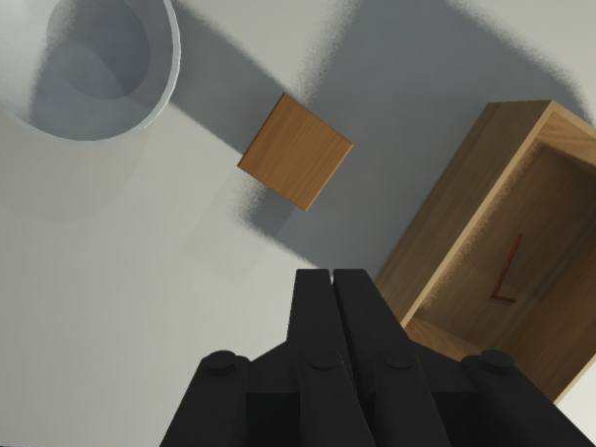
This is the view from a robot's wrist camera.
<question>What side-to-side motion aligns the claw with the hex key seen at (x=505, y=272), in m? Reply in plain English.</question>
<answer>Just about 0.147 m to the right.</answer>
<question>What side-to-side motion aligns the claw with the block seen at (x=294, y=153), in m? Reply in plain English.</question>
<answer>Just about 0.009 m to the left.</answer>
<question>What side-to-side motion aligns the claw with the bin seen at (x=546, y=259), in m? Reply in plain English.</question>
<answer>Just about 0.179 m to the right.</answer>
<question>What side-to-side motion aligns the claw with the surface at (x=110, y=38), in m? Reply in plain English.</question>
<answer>Just about 0.115 m to the left.</answer>
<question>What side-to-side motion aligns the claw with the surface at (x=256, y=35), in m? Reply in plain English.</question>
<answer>Just about 0.032 m to the left.</answer>
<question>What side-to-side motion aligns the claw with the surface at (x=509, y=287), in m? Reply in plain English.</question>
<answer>Just about 0.154 m to the right.</answer>
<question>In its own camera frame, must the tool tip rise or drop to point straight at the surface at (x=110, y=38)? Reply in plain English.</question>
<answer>Up in the wrist-cam view.</answer>
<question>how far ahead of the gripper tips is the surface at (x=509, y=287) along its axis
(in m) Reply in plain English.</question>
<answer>Approx. 0.166 m.</answer>
